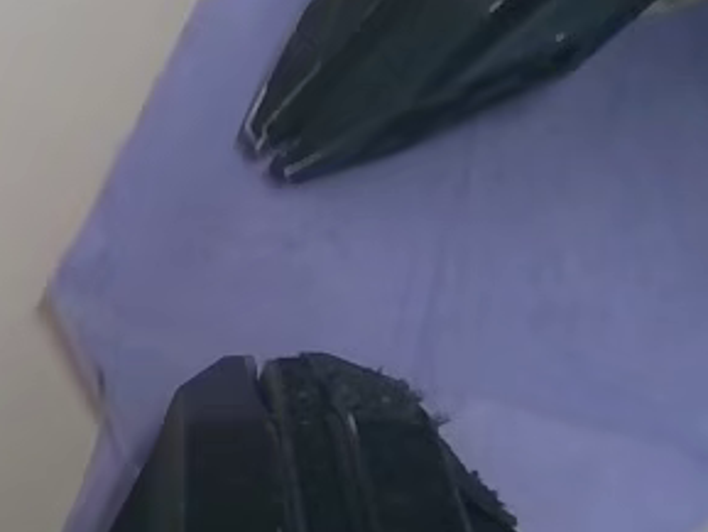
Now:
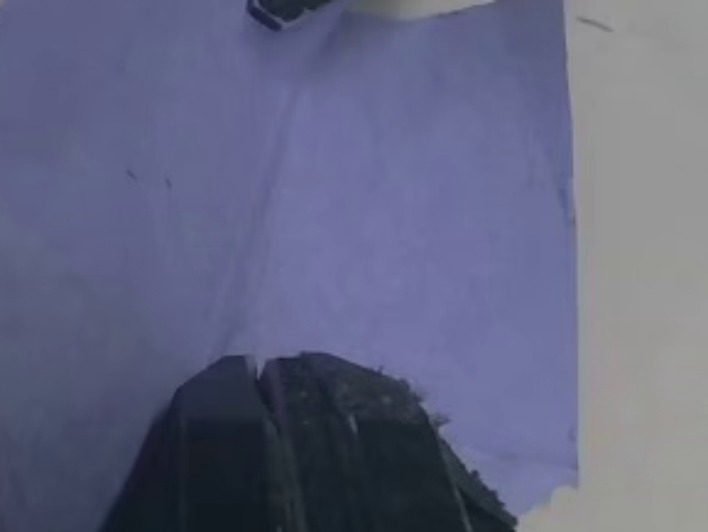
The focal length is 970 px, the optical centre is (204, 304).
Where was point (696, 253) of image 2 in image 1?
out of view
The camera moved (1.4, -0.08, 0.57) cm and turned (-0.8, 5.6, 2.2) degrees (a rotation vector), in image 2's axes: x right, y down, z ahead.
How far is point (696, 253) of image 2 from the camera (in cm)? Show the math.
Same point in image 1: out of view, so can't triangulate
Depth: about 13.0 cm
